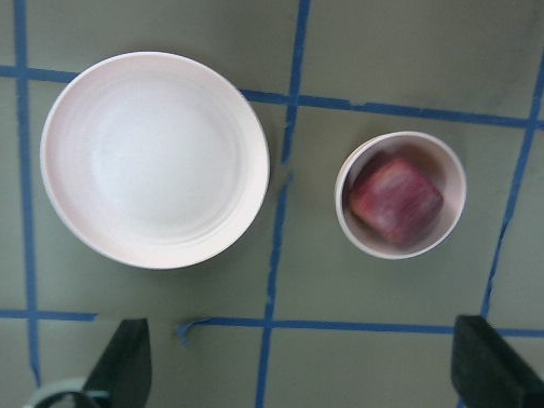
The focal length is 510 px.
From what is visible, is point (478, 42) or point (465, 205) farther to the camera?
point (465, 205)

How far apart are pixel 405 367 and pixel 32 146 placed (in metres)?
0.452

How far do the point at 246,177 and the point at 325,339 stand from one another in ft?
0.671

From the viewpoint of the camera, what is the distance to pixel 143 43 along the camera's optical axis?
44.0 cm

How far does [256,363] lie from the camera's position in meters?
0.545

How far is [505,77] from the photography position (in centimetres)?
49.0

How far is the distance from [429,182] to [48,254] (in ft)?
1.189

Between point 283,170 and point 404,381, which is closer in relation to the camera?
point 283,170

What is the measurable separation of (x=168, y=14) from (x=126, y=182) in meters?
0.154

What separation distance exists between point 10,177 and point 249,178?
0.219 metres

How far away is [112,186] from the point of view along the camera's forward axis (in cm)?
46.5

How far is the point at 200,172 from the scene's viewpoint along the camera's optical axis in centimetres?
47.3

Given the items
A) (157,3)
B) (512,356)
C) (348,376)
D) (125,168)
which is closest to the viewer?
(512,356)

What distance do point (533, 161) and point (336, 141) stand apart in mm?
208

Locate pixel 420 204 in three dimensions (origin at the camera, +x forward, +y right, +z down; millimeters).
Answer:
(448, 131, 0)

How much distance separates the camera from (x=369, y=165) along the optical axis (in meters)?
0.477

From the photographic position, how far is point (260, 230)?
502mm

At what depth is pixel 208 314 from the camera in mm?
521

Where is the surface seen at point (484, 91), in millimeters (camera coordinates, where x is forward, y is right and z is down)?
(492, 205, -109)

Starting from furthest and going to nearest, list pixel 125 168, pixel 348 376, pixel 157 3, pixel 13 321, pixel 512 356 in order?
pixel 348 376, pixel 13 321, pixel 125 168, pixel 157 3, pixel 512 356

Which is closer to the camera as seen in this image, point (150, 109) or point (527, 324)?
point (150, 109)

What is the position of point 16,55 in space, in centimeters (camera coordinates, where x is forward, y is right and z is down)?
(43.0, -21.9, -12.7)

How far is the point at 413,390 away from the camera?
58.2 centimetres
